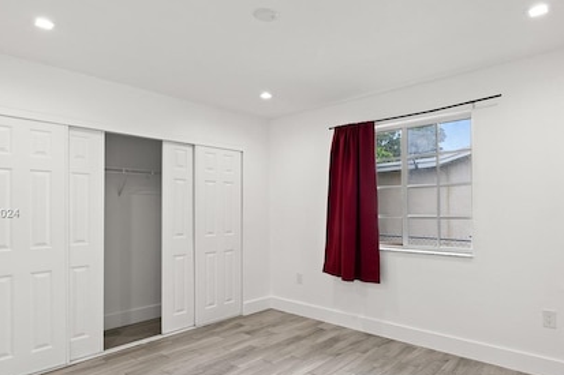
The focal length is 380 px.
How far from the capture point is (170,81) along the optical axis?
3.59m

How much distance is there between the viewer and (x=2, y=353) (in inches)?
109

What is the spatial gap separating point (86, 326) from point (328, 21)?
3181 mm

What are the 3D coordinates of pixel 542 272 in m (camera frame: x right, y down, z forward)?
(2.05, 0.67, 2.91)

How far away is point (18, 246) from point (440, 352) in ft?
12.1

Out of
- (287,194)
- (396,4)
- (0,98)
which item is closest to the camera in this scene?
(396,4)

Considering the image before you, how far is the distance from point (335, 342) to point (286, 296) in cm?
124

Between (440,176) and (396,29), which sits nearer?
(396,29)

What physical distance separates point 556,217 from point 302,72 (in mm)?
2350

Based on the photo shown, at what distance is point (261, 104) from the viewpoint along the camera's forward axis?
4.38m

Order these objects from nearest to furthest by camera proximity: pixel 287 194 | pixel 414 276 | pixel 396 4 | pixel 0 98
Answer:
pixel 396 4
pixel 0 98
pixel 414 276
pixel 287 194

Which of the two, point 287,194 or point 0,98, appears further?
point 287,194

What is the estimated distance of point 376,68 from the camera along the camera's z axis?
333 cm

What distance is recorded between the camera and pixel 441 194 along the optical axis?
362 cm

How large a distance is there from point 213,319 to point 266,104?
2.56 m

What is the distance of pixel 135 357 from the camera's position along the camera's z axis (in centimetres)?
325

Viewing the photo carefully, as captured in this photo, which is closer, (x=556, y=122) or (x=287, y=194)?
(x=556, y=122)

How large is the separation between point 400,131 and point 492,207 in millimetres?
1195

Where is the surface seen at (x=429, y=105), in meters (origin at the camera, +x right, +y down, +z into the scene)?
(1.39, -0.76, 3.61)

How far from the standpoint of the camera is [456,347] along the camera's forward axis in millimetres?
3287

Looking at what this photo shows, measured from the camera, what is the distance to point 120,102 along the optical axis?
3.62 meters

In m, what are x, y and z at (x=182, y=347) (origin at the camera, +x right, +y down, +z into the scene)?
(-0.96, 1.54, 3.50)

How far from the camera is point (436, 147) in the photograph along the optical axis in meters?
3.67
